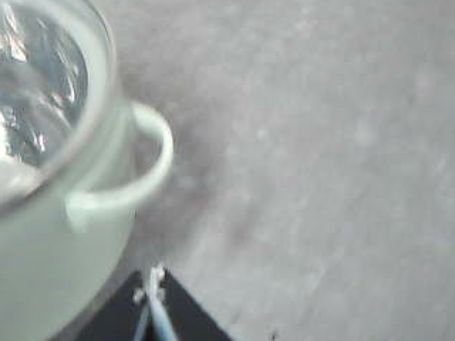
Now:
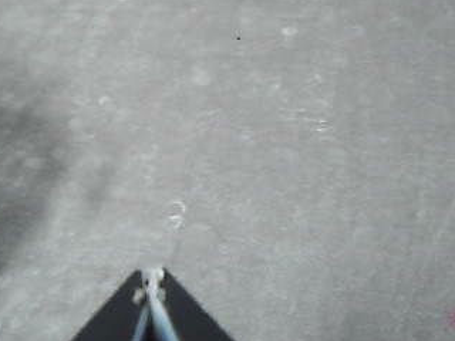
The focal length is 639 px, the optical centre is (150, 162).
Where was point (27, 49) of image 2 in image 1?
[198, 58]
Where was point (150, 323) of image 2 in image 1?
on the gripper
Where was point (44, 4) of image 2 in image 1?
[222, 13]
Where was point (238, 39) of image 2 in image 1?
[410, 101]
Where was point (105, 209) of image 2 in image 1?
[246, 250]
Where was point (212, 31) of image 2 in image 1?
[385, 85]
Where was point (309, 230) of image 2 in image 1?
[444, 333]
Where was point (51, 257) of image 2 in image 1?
[189, 285]
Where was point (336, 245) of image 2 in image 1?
out of view
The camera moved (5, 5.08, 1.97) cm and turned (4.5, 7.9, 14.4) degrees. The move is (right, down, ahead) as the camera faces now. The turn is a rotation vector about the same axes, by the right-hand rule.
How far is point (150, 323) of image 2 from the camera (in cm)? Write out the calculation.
Same point in image 1: it moves with the camera, so can't triangulate
Depth by eye ~ 10.9 cm
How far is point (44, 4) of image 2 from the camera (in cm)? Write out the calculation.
Same point in image 1: (222, 13)
Lens distortion: small
Without the rotation = (222, 13) rotated by (-4.5, -7.9, -14.4) degrees = (102, 63)
Parallax in y = 63 - 4 = 59 px
Pixels from centre = 63 - 162 = -99 px
Depth = (focal length * move down - pixels from centre * move ahead) / parallax = (639 * 5.08 - (-99) * 1.97) / 59 = (3246.12 - (-195.03)) / 59 = 3441.15 / 59 = 58.3 cm
